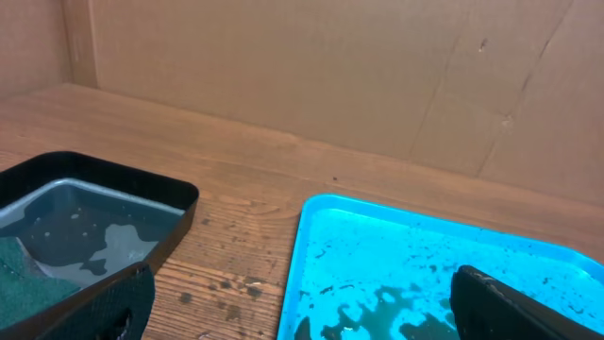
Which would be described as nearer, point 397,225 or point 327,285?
point 327,285

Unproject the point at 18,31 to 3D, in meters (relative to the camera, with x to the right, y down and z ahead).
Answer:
(-0.491, -0.240, 0.525)

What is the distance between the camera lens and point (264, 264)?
0.317m

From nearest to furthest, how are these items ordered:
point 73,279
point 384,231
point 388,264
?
1. point 73,279
2. point 388,264
3. point 384,231

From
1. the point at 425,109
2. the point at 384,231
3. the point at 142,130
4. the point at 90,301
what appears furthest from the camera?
the point at 425,109

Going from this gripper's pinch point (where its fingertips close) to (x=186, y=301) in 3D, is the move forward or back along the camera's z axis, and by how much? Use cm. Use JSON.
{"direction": "forward", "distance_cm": 16.9}

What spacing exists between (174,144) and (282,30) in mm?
271

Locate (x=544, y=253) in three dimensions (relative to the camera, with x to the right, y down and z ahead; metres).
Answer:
(0.331, 0.114, 0.417)

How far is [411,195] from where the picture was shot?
1.631 ft

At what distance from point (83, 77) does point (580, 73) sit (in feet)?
3.037

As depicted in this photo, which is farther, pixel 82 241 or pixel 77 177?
pixel 77 177

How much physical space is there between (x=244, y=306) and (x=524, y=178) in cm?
59.6

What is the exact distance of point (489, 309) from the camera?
77 millimetres

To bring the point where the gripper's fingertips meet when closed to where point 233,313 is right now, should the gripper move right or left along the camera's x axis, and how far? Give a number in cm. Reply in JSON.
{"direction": "left", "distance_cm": 5.9}

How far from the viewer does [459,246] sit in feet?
1.313

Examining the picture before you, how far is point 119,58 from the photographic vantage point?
23.57 inches

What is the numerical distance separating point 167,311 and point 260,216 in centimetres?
15.4

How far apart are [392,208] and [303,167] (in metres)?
0.160

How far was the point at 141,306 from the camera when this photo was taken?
0.088 metres

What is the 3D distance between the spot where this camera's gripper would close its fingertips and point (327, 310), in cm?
21.0

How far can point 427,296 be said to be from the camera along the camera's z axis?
31.6 cm

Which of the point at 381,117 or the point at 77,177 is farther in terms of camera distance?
the point at 381,117

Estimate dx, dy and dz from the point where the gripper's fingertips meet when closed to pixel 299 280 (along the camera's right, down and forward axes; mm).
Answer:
(-3, 74, 207)

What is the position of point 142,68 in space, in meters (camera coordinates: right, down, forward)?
(-0.319, -0.202, 0.602)

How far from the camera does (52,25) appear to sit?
1.884 ft

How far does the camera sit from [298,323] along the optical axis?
0.864 feet

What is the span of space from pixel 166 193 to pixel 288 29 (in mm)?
355
